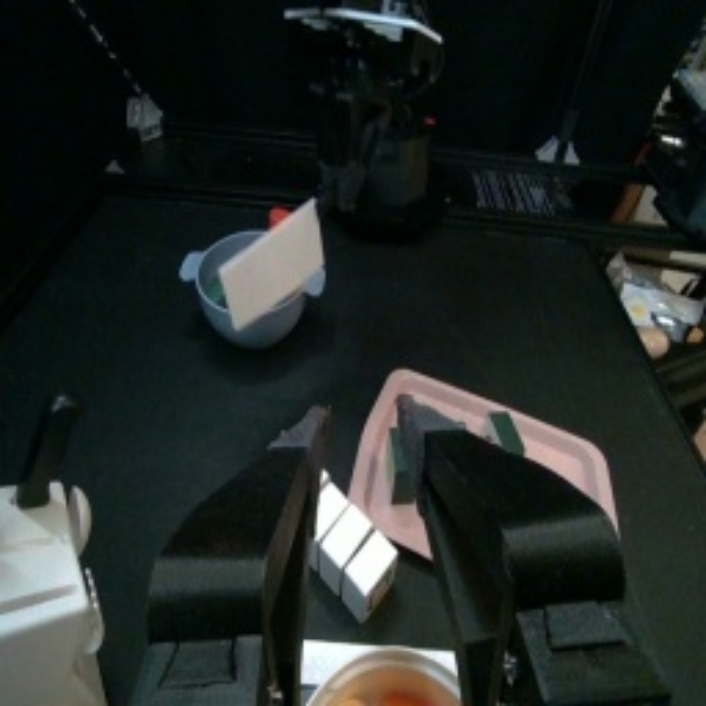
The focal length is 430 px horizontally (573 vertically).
> So which is further, the bowl at (263, 332) or the surface at (53, 186)?
surface at (53, 186)
> Estimate the distance that separates the bowl at (263, 332) and the surface at (666, 439). Answer in cm.
41.9
> Between the surface at (550, 37) and the surface at (610, 467), which is at greater depth?
surface at (550, 37)
> farther from camera: the surface at (682, 610) than the surface at (666, 439)? True or false?
false
> Let me know the depth of the surface at (213, 434). Answer in cm.
40.4
> Depth estimate for the surface at (602, 379), please. Answer in cm.
48.1
> Next, the distance between the surface at (213, 434) and the surface at (610, 467). Answer in cm.
37.8
